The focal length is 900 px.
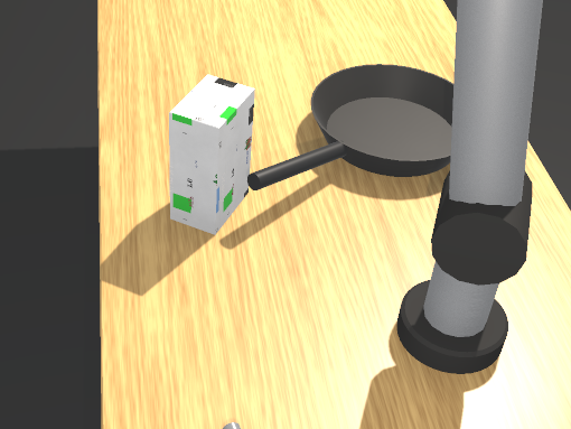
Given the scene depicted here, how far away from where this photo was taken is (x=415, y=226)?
1.144 meters

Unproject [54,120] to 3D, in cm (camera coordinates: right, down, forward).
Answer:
(-62.5, -25.4, 242.1)

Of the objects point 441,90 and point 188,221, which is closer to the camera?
point 188,221

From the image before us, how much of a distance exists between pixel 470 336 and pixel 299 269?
0.220m

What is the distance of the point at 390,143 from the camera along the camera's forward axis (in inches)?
50.04

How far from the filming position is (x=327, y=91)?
1.312 meters

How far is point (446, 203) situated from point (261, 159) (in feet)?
1.327

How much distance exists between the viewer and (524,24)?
73.4cm

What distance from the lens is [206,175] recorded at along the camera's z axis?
1049 millimetres

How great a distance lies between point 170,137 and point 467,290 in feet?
1.241

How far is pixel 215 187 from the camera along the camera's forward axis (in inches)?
41.51

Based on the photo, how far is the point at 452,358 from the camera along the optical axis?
0.944 meters

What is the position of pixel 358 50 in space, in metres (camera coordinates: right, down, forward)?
(0.119, -0.265, 1.470)

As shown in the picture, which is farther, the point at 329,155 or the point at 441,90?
the point at 441,90

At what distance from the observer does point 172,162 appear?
1060mm

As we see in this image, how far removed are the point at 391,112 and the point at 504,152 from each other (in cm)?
53.5
